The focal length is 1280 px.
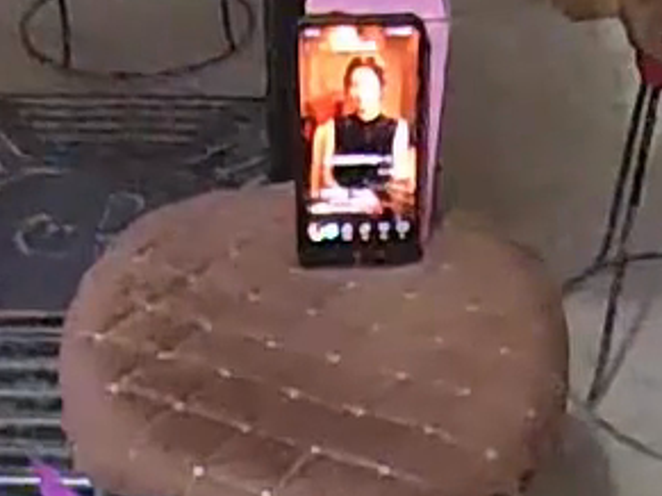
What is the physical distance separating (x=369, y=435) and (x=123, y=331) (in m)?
0.162

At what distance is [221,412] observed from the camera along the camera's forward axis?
2.283 ft

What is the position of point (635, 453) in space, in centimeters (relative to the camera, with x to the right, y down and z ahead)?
(31.0, 21.0, 129.2)

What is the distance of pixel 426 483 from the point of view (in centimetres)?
67.3

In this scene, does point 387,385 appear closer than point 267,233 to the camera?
Yes

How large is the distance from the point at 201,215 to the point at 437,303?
0.610 feet

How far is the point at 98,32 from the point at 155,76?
10.3cm

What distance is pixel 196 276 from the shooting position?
2.612 feet

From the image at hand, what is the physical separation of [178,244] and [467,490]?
26.3 cm

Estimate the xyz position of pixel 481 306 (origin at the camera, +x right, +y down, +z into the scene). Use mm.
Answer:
(92, 35, 780)

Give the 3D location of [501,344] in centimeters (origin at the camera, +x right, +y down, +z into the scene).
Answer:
(10.1, 5.7, 75.5)

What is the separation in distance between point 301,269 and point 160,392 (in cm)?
14.4

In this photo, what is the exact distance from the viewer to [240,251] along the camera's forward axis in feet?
2.693

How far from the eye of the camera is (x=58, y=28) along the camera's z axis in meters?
1.872

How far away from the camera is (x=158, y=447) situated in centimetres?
68.2

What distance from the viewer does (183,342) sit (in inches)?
29.36

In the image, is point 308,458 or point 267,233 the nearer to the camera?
point 308,458

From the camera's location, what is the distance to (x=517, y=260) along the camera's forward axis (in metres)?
0.822

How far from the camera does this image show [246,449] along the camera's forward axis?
68.1cm

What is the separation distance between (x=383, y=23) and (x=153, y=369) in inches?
9.36
